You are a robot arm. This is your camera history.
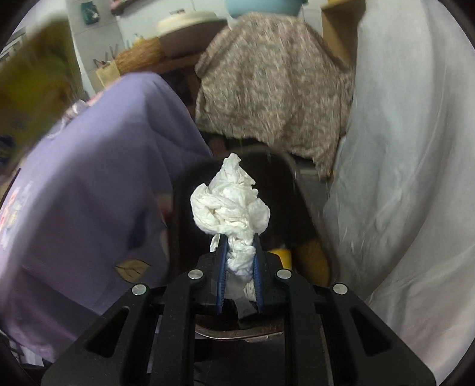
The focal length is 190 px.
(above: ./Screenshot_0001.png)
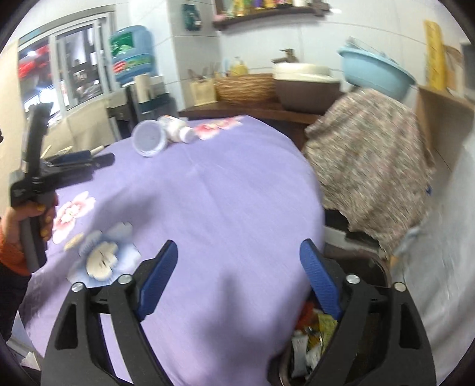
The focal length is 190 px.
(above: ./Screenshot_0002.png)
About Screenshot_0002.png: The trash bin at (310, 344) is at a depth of 31.8 cm.
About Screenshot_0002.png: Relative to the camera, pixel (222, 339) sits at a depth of 11.6 cm.
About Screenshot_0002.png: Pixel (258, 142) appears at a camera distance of 36.6 cm.
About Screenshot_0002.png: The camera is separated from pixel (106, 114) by 98.0 cm.
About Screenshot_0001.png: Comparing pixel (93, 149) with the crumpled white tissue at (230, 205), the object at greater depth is pixel (93, 149).
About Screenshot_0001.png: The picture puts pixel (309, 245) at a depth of 25.5 cm.
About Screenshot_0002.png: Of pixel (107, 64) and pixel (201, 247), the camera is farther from pixel (107, 64).
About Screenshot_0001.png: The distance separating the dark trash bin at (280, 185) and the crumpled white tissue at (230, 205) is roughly 25.6 cm.
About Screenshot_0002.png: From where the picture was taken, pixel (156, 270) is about 8.2 cm away.
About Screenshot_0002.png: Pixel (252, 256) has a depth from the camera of 17.7 cm.
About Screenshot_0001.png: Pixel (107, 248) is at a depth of 14.1 cm.
